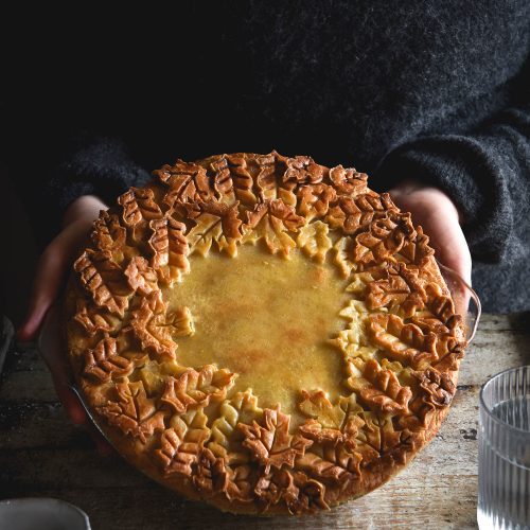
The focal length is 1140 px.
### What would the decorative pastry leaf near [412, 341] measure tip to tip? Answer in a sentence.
The actual length of the decorative pastry leaf near [412, 341] is close to 6.7 centimetres.

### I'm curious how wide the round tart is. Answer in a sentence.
The real-world width of the round tart is close to 27.2 centimetres.

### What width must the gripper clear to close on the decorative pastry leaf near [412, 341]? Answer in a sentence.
Edge to edge, the decorative pastry leaf near [412, 341] spans 2.8 centimetres.

